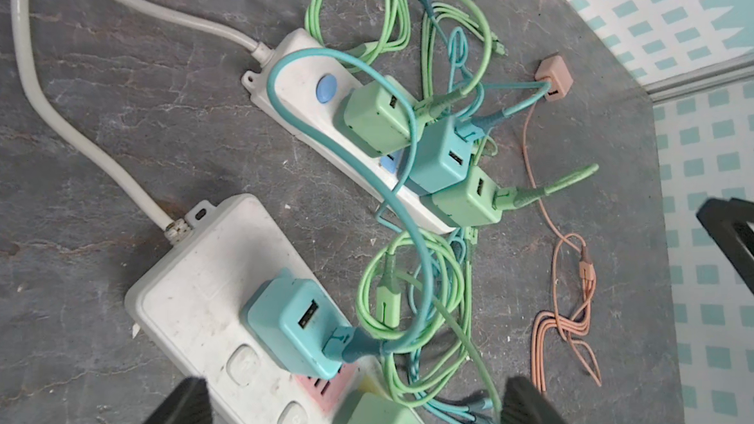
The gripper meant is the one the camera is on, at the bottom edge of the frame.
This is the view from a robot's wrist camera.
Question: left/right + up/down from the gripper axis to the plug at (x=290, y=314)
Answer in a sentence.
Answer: The alignment correction needed for the plug at (x=290, y=314) in gripper coordinates is 1.0 inches to the left and 2.2 inches down.

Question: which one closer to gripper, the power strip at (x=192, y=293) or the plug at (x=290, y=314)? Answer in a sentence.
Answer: Weighing the power strip at (x=192, y=293) against the plug at (x=290, y=314), the one closer to the hand is the plug.

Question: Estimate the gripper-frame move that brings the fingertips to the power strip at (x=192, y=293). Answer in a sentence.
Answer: Measured from the fingertips in the tool frame, the power strip at (x=192, y=293) lies 3.0 inches to the left, 2.4 inches down and 3.9 inches forward.

